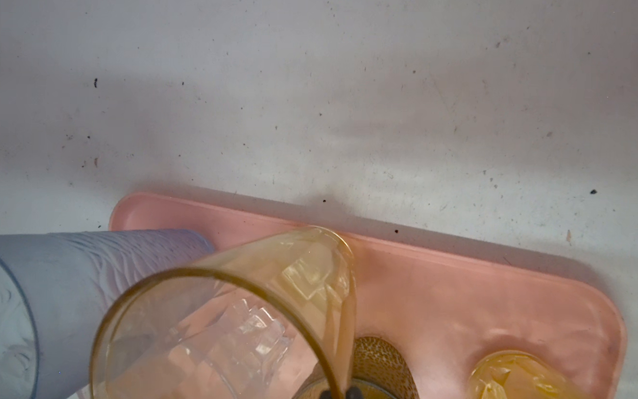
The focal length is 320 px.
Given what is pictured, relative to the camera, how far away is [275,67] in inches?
9.90

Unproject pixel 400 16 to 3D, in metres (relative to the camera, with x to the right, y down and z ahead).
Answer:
(0.056, -0.116, 0.225)

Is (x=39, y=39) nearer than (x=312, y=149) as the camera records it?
No

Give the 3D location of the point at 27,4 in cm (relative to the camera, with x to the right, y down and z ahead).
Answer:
(-26.4, -16.6, 32.2)

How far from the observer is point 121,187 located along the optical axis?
296 millimetres

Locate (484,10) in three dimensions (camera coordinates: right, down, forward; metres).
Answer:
(0.107, -0.113, 0.210)

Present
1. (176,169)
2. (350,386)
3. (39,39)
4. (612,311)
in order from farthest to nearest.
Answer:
1. (39,39)
2. (176,169)
3. (612,311)
4. (350,386)

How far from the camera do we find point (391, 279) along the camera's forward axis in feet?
0.74

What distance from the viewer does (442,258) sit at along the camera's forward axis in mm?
214

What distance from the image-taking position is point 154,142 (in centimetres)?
28.4

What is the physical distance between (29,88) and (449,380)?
43.5 centimetres

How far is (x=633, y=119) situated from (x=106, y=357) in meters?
0.28

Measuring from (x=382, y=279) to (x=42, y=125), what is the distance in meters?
0.34

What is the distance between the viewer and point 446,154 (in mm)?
217

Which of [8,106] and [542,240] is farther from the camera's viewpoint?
[8,106]

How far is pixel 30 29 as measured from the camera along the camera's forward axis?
12.66 inches

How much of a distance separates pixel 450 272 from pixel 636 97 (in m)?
0.15

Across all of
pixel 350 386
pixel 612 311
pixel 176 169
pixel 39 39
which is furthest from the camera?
pixel 39 39

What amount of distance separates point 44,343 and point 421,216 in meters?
0.21

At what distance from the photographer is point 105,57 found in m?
0.30

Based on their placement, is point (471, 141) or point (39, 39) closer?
point (471, 141)

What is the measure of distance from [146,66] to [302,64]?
0.14 meters

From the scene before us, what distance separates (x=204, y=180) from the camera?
27.1 cm
